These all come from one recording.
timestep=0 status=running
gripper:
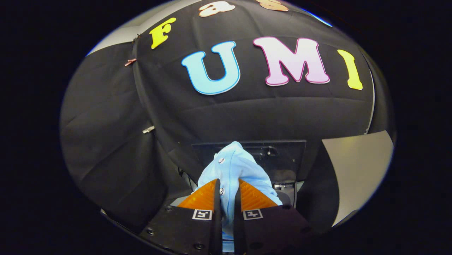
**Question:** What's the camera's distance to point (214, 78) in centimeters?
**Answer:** 54.6 centimeters

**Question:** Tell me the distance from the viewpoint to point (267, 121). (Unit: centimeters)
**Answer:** 60.7 centimeters

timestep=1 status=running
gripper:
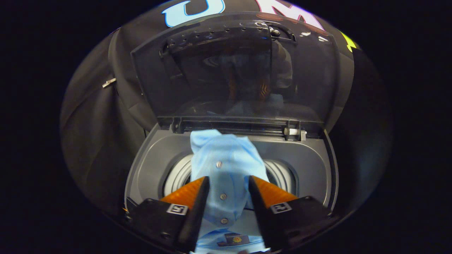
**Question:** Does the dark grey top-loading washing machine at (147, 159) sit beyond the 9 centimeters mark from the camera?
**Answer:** yes

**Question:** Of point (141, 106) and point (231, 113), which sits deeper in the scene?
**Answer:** point (141, 106)

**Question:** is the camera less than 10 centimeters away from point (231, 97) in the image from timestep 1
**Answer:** no

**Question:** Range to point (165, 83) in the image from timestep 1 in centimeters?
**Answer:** 19.1 centimeters

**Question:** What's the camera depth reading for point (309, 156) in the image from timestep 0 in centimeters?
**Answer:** 64.2 centimeters

